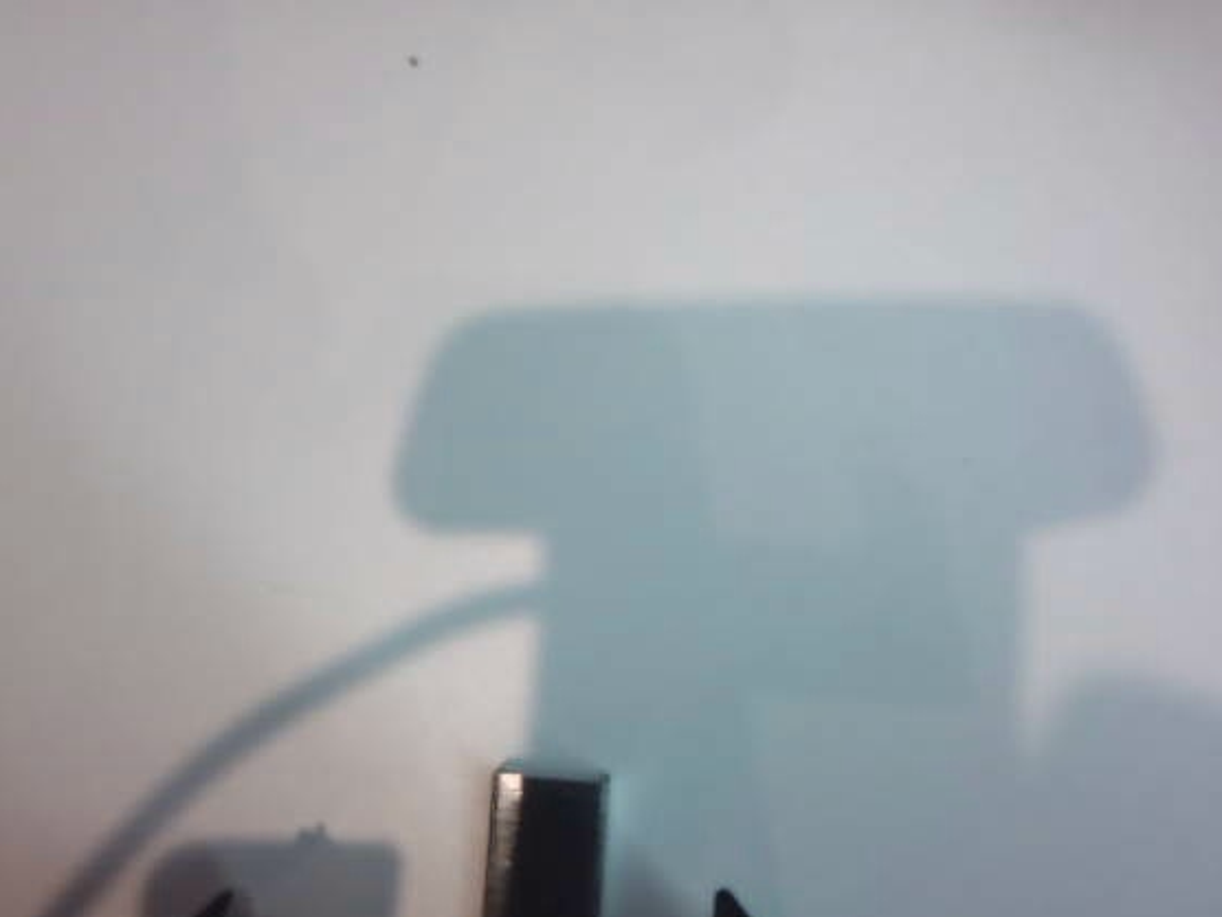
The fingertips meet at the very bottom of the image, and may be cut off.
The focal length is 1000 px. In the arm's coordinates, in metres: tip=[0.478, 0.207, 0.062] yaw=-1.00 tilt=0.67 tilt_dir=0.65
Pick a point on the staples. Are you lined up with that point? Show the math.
Staples: pixel (543, 889)
Going straight down, the gripper lands at: (498, 880)
Error right in the image: about 0.004 m
Error up in the image: about 0.000 m
Image right, in the arm's axes = (cos(yaw), sin(yaw)) = (cos(-1.00), sin(-1.00)) = (0.540, -0.841)
Image up, in the arm's axes = (-sin(yaw), cos(yaw)) = (0.841, 0.540)
Move = error right * image right + error up * image up = 0.004 * (0.540, -0.841) + 0.000 * (0.841, 0.540) = (0.002, -0.003) m
Goal = tip + move = (0.478, 0.207) + (0.002, -0.003) = (0.480, 0.204) m
Distance to move = sqrt(0.002^2 + (-0.003)^2) = 0.004 m
Lined up (within 0.02 m)? 0.004 < 0.02, so yes
